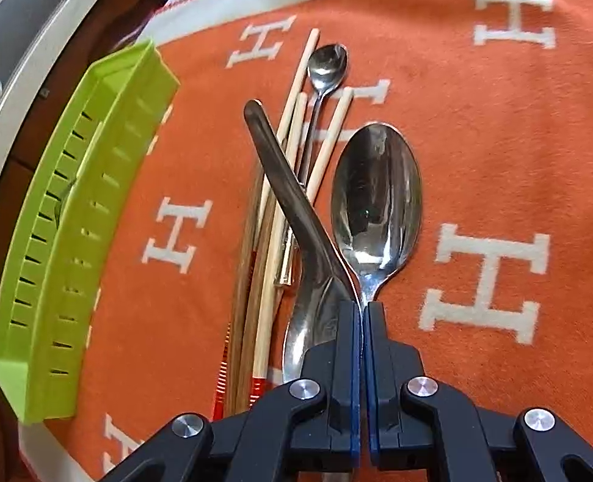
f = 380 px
Q: I'd like the distance from the camera to the spot at (353, 378). Use mm. A rough figure will do. Digits only.
A: 86
Q: Can you estimate how far the spot at (152, 162) is from the spot at (585, 182) (mm)? A rough figure will do. Digits only.
A: 269
Q: whats closer to the camera the spot at (239, 390) or the spot at (152, 162)
A: spot at (239, 390)
Q: I'm trying to figure out if the spot at (585, 182) or the spot at (468, 418) is closer to the camera. Which?
A: spot at (468, 418)
Q: What depth does the camera see the spot at (549, 383) at (mm)? A rough figure will do. Digits only.
A: 108
Q: Tell me the distance from the viewpoint to the spot at (471, 336). Use mm. A rough figure will do. Digits only.
A: 128
Q: The spot at (353, 378) from the spot at (468, 418), distance (mm)? A rough figure will do. Digits only.
A: 30
